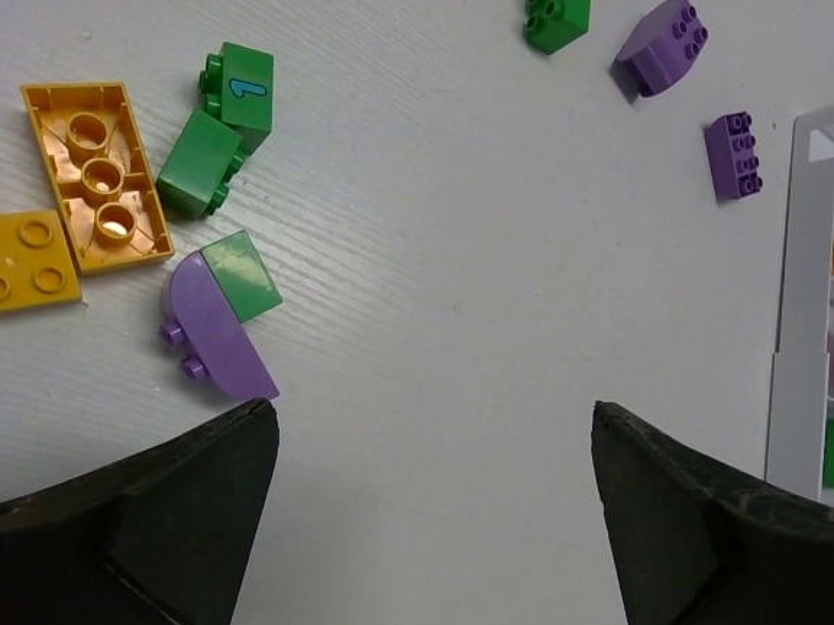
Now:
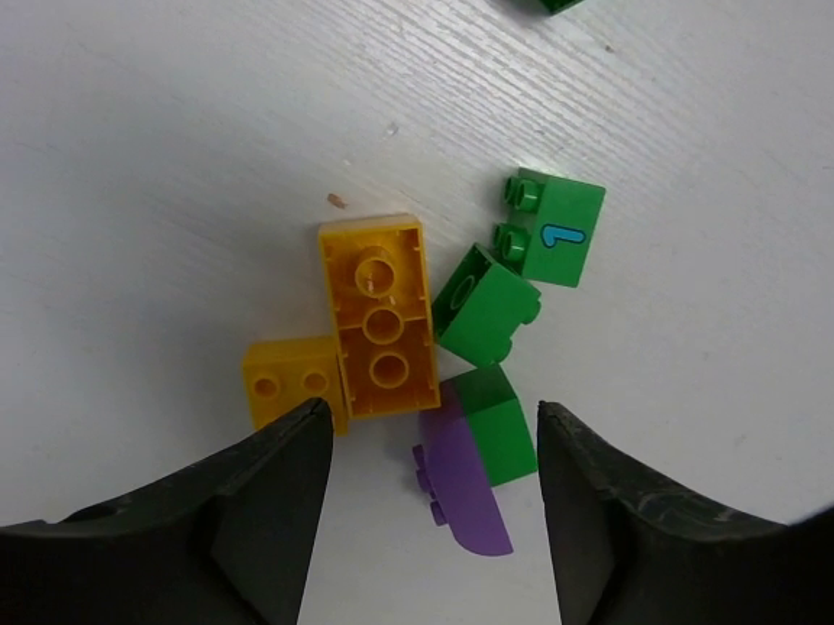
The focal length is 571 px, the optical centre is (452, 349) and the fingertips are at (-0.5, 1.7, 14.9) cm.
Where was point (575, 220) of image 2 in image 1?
[255, 77]
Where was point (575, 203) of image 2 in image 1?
[252, 63]
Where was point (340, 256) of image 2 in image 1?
[48, 109]
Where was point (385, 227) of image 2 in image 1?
[89, 84]
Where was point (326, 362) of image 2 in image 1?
[47, 213]
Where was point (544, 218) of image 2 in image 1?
[228, 73]
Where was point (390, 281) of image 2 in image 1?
[103, 135]
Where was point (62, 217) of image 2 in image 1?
out of view
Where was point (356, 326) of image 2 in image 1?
[75, 176]
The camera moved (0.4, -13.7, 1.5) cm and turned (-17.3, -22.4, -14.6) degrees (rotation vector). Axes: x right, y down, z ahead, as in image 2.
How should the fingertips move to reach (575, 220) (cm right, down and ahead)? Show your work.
Match in image 1: (255, 77)
Lens distortion: small
Corrected for the turn = (255, 77) rotated by (17.3, 22.4, 14.6) degrees = (580, -184)
Disparity in y = -184 - 220 = -404 px
Pixels from centre = -184 - 349 = -533 px
Depth = (focal length * move down - pixels from centre * move ahead) / disparity = (571 * (-13.7) - (-533) * 1.5) / (-404) = (-7822.7 - (-799.5)) / (-404) = -7023.2 / (-404) = 17.4 cm
Right of the camera = (x - centre x) * depth / focal length = (575 - 452) * 17.4 / 571 = 3.7 cm
Down from the camera = (y - centre y) * depth / focal length = (220 - 349) * 17.4 / 571 = -3.9 cm
Offset = (right, down, depth) - fingertips = (3.7, -3.9, 17.4) - (-0.5, 1.7, 14.9) = (4.2, -5.6, 2.5) cm
If I closed now, would that point be between the fingertips? no
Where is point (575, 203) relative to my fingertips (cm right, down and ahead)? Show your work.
Match in image 1: (252, 63)
Lens distortion: small
Corrected for the turn = (252, 63) rotated by (17.3, 22.4, 14.6) degrees = (581, -205)
Disparity in y = -205 - 203 = -408 px
Pixels from centre = -205 - 349 = -554 px
Depth = (focal length * move down - pixels from centre * move ahead) / disparity = (571 * (-13.7) - (-554) * 1.5) / (-408) = (-7822.7 - (-831)) / (-408) = -6991.7 / (-408) = 17.1 cm
Right of the camera = (x - centre x) * depth / focal length = (575 - 452) * 17.1 / 571 = 3.7 cm
Down from the camera = (y - centre y) * depth / focal length = (203 - 349) * 17.1 / 571 = -4.4 cm
Offset = (right, down, depth) - fingertips = (3.7, -4.4, 17.1) - (-0.5, 1.7, 14.9) = (4.2, -6.1, 2.2) cm
If I closed now, would that point be between the fingertips? no
